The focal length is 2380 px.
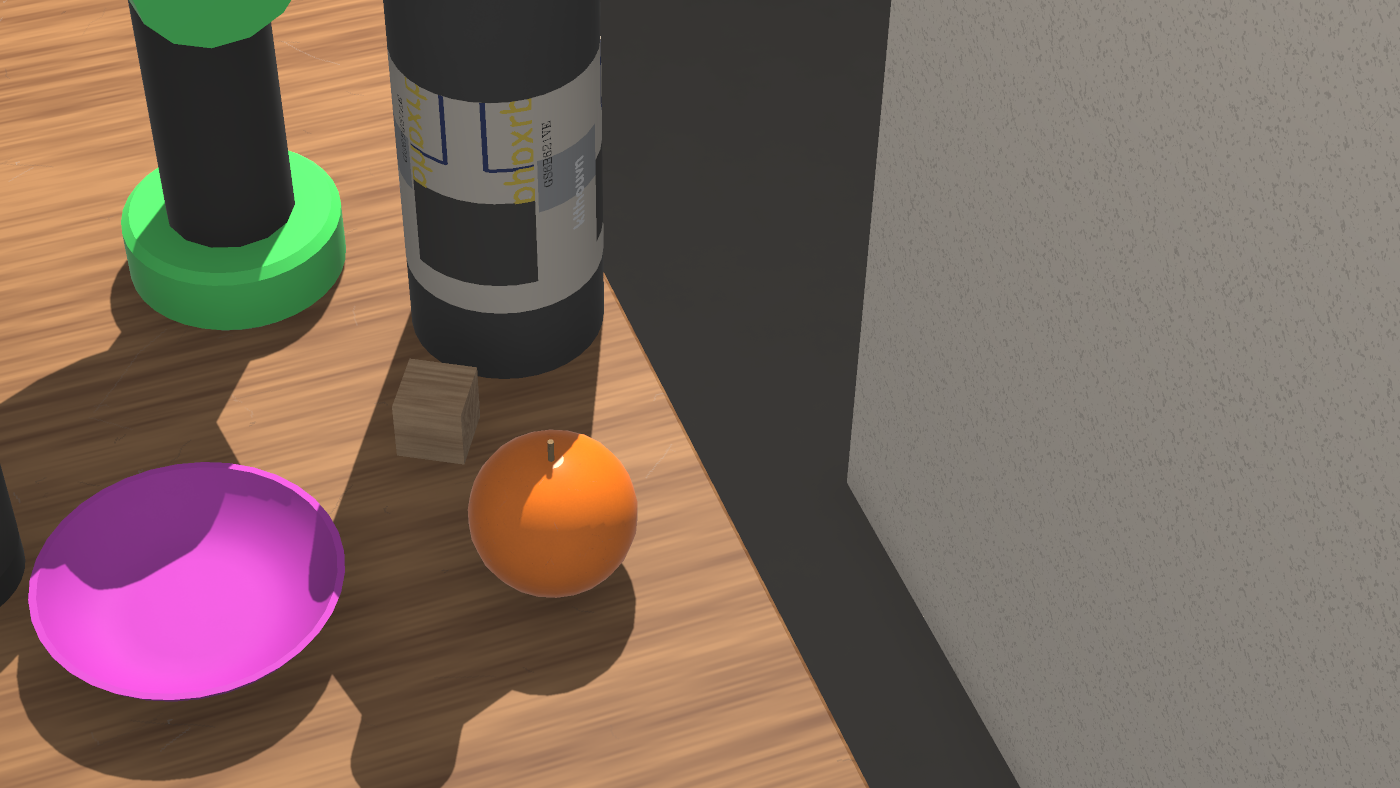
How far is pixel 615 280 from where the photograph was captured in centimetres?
209.3

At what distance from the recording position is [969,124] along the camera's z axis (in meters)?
1.518

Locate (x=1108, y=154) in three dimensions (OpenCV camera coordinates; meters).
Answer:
(0.230, -0.135, 1.342)

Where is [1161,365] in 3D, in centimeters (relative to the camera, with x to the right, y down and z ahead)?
(26.0, -1.6, 134.3)

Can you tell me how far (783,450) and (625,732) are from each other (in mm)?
1033

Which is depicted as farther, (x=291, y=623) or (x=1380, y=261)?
(x=1380, y=261)

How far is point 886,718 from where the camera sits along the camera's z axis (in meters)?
1.759

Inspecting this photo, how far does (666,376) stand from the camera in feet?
6.591

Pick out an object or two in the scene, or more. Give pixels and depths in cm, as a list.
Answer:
- cube (436, 411): 100.5 cm

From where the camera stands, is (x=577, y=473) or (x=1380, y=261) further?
(x=1380, y=261)

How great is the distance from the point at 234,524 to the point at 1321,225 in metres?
0.534

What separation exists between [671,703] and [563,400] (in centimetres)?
17.4

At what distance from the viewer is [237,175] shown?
3.417ft

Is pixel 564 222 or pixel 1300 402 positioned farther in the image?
pixel 1300 402

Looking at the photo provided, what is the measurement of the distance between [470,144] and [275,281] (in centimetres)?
14.5

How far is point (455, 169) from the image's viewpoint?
98.0cm

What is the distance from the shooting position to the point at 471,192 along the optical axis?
38.83 inches

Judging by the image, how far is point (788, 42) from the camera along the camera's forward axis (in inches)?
92.25
